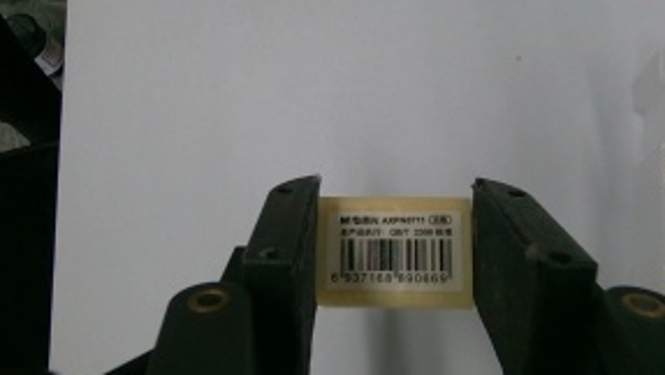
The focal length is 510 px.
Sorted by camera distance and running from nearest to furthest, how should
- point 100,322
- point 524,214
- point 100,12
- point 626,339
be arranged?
point 626,339 < point 524,214 < point 100,322 < point 100,12

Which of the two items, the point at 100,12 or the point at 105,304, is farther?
the point at 100,12

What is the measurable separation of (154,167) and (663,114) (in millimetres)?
163

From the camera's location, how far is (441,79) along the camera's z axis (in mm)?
164

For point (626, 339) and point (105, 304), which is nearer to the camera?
point (626, 339)

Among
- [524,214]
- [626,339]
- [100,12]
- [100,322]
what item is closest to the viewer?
[626,339]

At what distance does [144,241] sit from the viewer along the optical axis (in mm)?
164

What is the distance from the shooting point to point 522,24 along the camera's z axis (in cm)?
16.5

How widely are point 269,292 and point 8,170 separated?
37.2cm

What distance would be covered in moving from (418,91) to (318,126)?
35mm

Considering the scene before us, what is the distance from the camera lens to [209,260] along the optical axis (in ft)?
0.52

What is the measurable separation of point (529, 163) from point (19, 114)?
0.43 meters

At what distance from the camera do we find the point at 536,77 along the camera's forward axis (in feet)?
0.52

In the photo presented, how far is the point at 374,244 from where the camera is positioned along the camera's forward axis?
0.09 meters

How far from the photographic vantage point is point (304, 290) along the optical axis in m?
0.08

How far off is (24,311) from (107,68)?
158 millimetres

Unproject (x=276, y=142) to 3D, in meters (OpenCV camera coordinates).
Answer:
(-0.018, -0.015, 0.167)

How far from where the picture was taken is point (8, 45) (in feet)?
1.20

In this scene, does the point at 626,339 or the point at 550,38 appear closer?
the point at 626,339

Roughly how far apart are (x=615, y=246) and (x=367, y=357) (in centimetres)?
7.7

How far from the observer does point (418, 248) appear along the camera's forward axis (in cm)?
8.6

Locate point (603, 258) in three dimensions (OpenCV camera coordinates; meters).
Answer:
(0.077, 0.020, 0.141)

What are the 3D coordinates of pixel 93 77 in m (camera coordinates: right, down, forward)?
(-0.087, -0.040, 0.186)
